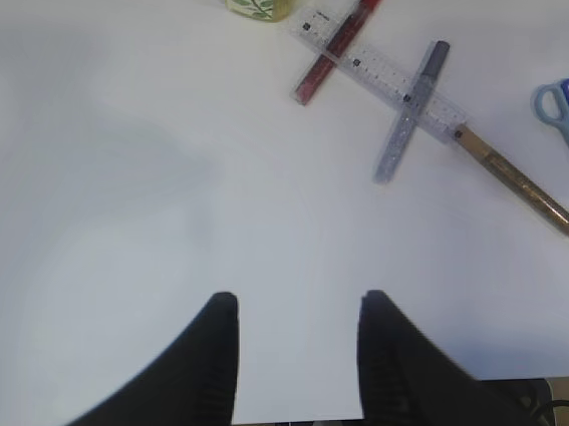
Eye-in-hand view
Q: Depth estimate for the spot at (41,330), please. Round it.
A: 38 centimetres
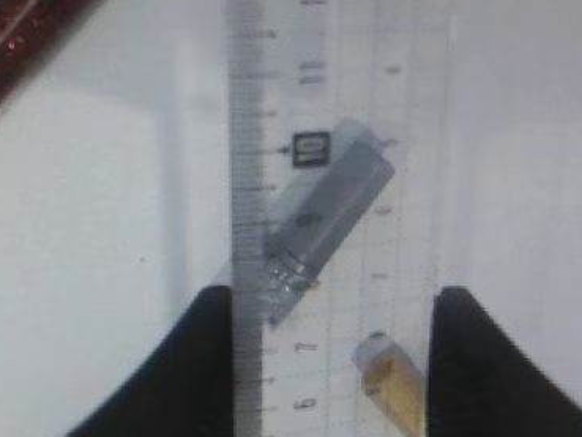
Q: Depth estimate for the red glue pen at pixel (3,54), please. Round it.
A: 16 centimetres
